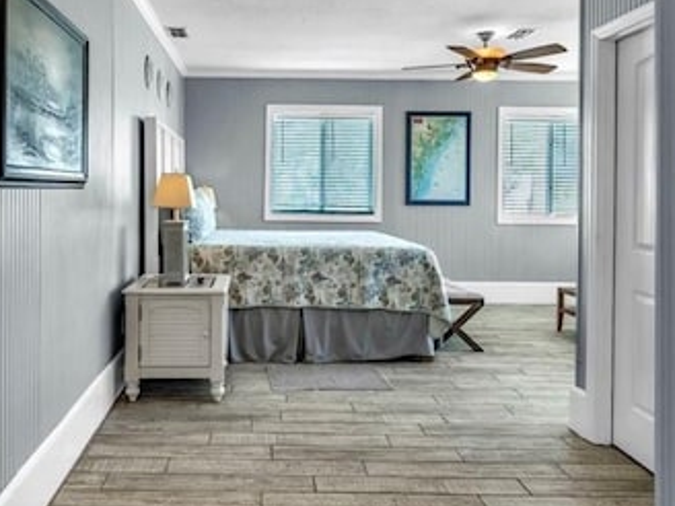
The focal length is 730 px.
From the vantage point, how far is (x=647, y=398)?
3492 millimetres

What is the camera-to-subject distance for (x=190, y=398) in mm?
4147

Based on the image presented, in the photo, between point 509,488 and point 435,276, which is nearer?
point 509,488

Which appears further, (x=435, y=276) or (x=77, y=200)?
(x=435, y=276)

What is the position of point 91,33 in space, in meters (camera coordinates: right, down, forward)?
(-1.15, -1.02, 3.24)

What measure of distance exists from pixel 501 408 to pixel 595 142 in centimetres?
156

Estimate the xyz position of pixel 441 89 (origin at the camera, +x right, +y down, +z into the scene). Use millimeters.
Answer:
(1090, -1750, 7831)

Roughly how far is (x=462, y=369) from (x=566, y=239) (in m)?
3.54

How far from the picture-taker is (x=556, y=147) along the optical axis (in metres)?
8.12

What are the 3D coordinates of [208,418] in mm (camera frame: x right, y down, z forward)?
(-672, 849, 3817)

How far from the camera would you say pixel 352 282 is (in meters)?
5.20

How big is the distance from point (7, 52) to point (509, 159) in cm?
665

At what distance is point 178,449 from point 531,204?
5.71 meters

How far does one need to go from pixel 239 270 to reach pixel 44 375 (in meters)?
2.50

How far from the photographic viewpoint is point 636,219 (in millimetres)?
3513

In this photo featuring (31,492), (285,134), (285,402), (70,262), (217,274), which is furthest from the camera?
(285,134)

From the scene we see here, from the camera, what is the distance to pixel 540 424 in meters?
4.00

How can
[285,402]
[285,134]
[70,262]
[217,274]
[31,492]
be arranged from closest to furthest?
[31,492], [70,262], [285,402], [217,274], [285,134]

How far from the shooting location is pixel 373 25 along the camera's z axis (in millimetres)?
5454

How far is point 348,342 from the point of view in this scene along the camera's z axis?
17.3 ft

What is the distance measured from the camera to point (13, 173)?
2132mm

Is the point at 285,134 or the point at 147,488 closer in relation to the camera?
the point at 147,488

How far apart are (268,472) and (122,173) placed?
1930 mm
